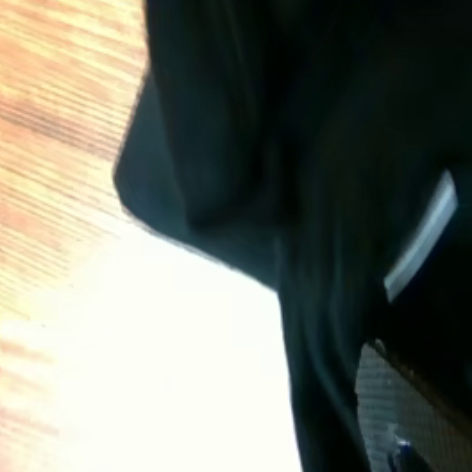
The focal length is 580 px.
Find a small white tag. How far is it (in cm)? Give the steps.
Location: (442, 206)
Endpoints: (388, 299), (453, 185)
Size in pixels = sqrt((453 - 388)^2 + (299 - 185)^2) = 131 px
True size: about 3.8 cm
Distance from the camera = focal length * true size / size in pixels = 580 * 3.8 / 131 = 16.8 cm
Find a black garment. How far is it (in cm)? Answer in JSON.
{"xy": [446, 2], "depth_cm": 14.9}
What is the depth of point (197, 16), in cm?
16.8
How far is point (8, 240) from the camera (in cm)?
22.7
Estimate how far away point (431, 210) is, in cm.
16.1
